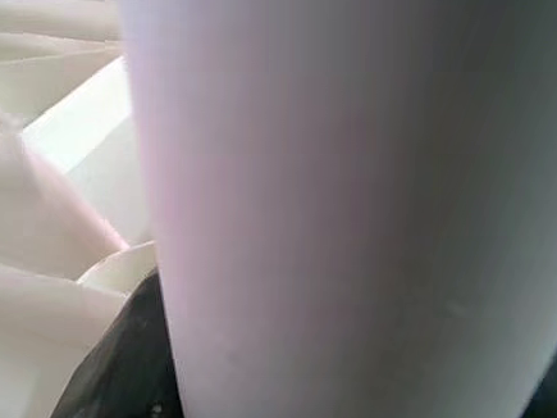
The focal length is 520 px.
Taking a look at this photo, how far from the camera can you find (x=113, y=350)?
63mm

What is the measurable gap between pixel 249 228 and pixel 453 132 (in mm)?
20

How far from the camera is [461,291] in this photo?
49mm

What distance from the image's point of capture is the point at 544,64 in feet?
0.13

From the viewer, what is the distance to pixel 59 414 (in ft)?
0.20

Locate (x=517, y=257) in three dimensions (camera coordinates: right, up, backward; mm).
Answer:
(22, -4, -48)

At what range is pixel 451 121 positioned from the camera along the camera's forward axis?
0.04m

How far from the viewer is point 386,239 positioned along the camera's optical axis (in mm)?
45

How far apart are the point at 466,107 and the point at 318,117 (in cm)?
1.1

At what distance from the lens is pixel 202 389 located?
5.6 centimetres

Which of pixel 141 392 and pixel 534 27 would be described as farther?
pixel 141 392

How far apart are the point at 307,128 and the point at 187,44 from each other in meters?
0.01

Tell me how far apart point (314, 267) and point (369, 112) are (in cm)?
1.6

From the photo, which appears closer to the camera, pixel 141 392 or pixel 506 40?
pixel 506 40

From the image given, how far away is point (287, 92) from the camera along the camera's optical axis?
4.0cm

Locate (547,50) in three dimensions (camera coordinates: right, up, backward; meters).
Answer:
(0.020, 0.012, -0.038)

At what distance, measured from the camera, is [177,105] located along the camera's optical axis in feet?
0.15

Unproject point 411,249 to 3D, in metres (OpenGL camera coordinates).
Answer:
(0.012, -0.004, -0.046)
